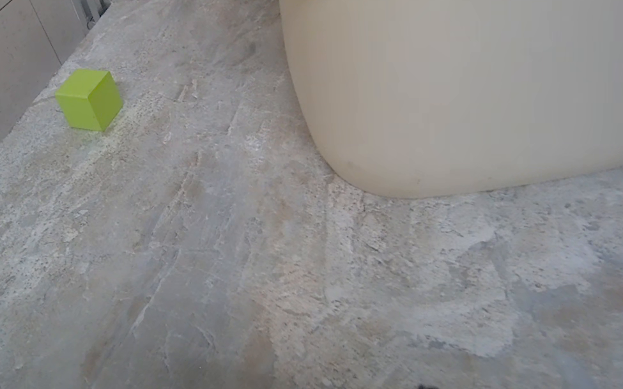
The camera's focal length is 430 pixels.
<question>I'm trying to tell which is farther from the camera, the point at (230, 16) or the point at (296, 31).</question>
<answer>the point at (230, 16)</answer>
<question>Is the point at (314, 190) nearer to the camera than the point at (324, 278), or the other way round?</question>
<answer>the point at (324, 278)</answer>
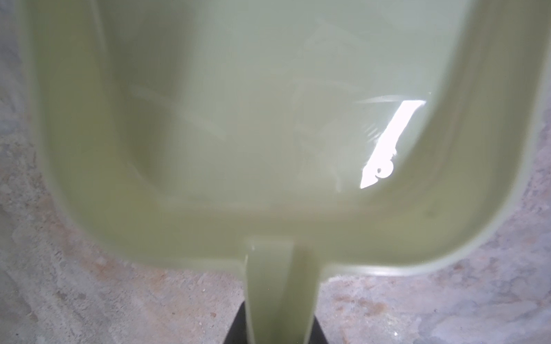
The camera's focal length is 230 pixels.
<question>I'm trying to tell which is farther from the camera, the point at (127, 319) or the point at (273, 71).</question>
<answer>the point at (127, 319)</answer>
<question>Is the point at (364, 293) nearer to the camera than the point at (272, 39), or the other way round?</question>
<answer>the point at (272, 39)</answer>
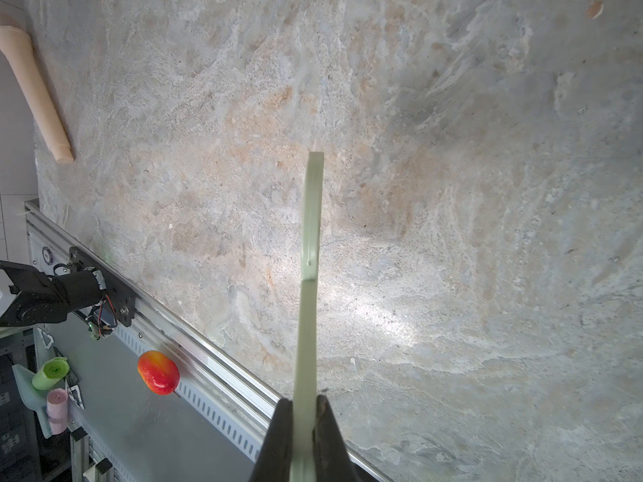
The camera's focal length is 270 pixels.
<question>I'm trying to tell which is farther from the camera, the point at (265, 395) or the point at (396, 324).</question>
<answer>the point at (265, 395)</answer>
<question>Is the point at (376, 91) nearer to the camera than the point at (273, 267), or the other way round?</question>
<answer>the point at (376, 91)</answer>
